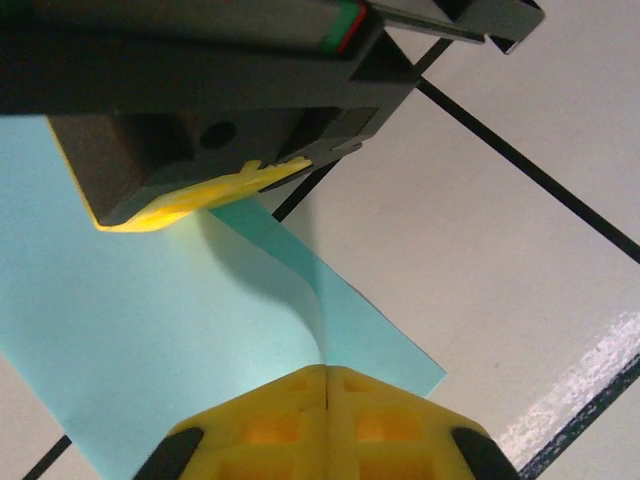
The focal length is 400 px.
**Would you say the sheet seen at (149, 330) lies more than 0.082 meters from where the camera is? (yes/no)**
Yes

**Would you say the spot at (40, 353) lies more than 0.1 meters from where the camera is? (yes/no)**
Yes

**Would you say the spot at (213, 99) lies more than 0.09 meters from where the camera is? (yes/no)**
No

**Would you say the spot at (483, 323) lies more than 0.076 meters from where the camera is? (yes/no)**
Yes

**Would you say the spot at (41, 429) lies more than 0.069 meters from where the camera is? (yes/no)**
Yes

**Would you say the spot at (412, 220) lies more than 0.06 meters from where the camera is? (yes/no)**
Yes

